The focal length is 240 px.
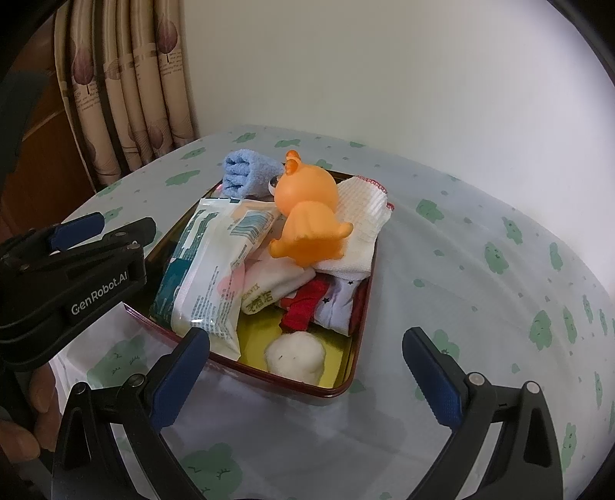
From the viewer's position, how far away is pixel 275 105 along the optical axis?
19.71 inches

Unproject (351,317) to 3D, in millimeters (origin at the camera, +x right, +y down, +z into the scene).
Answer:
(33, 41, 170)

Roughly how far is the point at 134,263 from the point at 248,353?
0.12 meters

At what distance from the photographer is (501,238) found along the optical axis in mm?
283

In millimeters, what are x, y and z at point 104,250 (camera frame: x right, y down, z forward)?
(-99, -5, 85)

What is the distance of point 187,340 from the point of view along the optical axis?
8.4 centimetres

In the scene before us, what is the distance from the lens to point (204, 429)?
12.9cm

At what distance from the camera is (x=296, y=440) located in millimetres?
130

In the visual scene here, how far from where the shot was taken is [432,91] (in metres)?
0.30

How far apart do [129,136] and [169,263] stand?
2.259 feet

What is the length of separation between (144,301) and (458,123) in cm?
52.4

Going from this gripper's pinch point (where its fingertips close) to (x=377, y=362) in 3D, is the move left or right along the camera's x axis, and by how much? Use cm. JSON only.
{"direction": "right", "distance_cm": 5.5}

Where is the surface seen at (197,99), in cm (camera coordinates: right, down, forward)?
(-37.2, -55.1, 61.1)

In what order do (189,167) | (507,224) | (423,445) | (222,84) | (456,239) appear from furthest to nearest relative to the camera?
(222,84) → (189,167) → (507,224) → (456,239) → (423,445)

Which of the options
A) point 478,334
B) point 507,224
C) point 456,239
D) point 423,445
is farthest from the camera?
point 507,224

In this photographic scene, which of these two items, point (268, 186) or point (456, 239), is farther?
point (456, 239)

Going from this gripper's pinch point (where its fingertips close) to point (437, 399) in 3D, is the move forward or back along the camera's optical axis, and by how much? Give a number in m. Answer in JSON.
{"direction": "back", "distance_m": 0.064}

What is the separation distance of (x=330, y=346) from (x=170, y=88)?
0.87 metres

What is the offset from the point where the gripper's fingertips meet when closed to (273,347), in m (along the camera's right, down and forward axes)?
(-0.022, 0.019, 0.014)

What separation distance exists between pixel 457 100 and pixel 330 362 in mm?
455

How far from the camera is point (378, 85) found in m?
0.35

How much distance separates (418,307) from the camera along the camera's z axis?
0.675 ft

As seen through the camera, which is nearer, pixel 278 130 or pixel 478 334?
pixel 478 334

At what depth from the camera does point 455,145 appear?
0.34m

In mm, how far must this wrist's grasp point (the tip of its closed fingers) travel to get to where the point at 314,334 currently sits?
60

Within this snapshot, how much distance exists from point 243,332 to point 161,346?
7.7 centimetres

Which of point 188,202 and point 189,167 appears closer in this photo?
point 188,202
